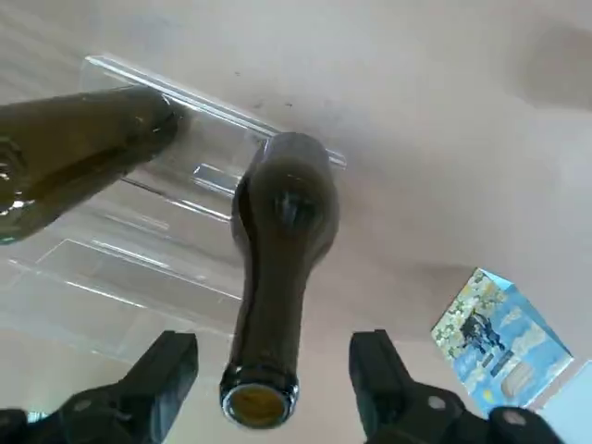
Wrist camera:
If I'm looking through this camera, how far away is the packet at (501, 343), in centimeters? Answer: 40.2 cm
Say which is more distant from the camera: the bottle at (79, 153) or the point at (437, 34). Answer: the point at (437, 34)
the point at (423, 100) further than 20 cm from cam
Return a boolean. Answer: true
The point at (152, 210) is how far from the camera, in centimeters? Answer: 44.5 cm
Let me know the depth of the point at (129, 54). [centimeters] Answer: 37.4 cm
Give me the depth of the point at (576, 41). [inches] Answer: 14.4 in
